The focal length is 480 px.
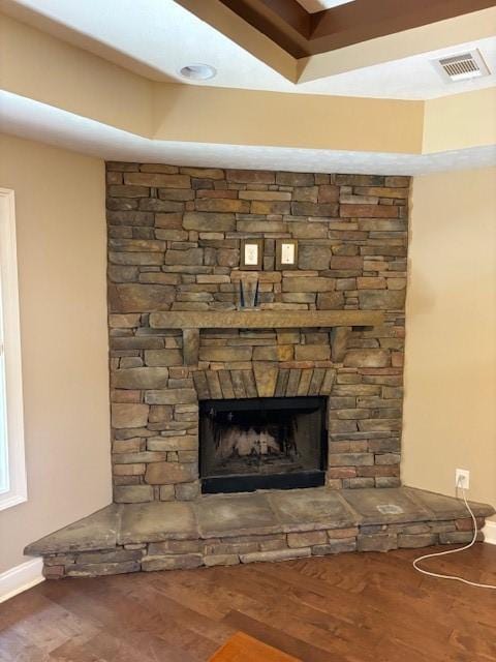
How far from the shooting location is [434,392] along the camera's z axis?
3039mm

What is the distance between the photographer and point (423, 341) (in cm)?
306

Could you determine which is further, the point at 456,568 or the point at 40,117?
the point at 456,568

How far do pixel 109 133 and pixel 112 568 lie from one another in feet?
7.00

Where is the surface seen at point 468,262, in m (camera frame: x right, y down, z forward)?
(1.31, -0.41, 2.88)

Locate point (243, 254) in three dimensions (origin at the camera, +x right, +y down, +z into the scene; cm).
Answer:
(-3, -45, 287)

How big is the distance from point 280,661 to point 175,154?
7.29 feet

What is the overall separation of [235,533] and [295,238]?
1.70m

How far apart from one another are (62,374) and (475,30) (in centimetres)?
241

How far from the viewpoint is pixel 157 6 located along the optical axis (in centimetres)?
156

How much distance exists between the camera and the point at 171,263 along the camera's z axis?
9.20 feet

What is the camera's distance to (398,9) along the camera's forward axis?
1.93m

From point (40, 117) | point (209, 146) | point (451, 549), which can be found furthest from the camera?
point (451, 549)

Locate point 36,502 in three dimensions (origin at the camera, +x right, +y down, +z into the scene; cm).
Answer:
(-109, 88, 250)

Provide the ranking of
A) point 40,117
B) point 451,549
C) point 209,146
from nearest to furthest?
point 40,117 → point 209,146 → point 451,549

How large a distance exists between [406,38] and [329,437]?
2.18 meters

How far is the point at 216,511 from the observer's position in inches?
110

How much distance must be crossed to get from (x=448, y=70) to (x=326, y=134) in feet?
1.92

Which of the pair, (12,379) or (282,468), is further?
(282,468)

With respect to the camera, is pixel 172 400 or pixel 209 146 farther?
pixel 172 400

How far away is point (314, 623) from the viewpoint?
7.12 ft

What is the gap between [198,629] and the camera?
2.12 meters

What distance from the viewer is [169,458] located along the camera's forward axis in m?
2.91
